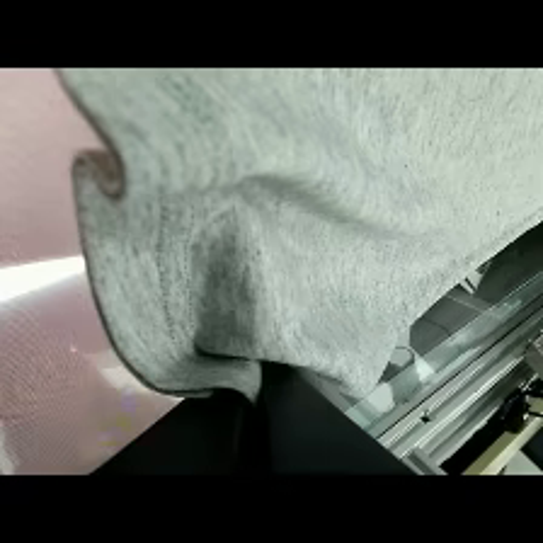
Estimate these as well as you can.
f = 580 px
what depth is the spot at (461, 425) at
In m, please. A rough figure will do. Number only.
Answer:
0.57
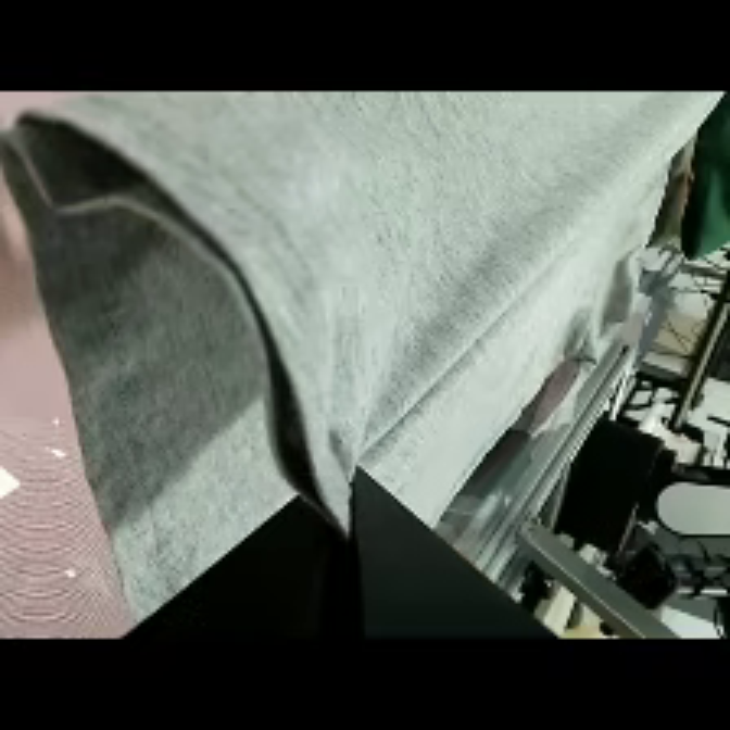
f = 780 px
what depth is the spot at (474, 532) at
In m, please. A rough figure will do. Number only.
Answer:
0.60
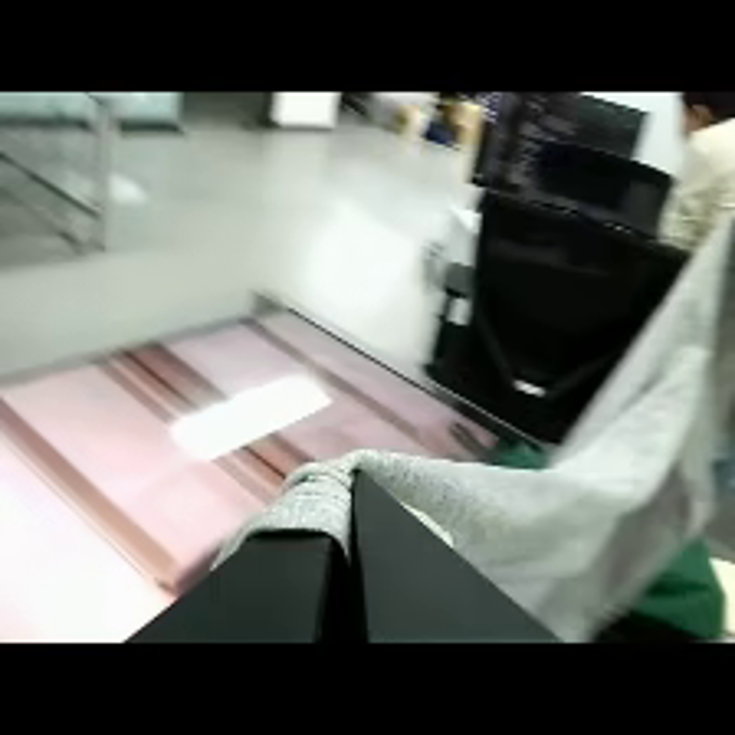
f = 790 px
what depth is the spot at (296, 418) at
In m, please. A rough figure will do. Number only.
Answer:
1.21
